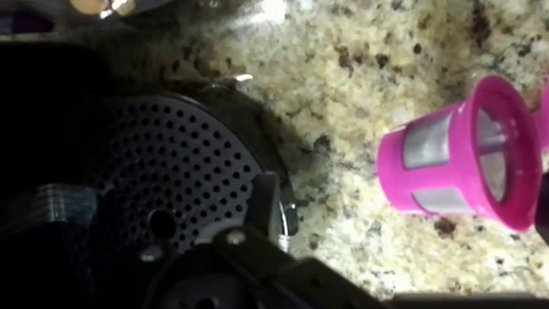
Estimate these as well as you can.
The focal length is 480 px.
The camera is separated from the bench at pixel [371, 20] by 19.4 cm.
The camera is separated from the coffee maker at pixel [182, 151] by 20.6 cm.
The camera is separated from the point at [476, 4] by 17.6 cm.
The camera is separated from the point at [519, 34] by 17.3 cm.
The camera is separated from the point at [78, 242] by 24.4 cm.
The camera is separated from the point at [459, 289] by 20.8 cm.
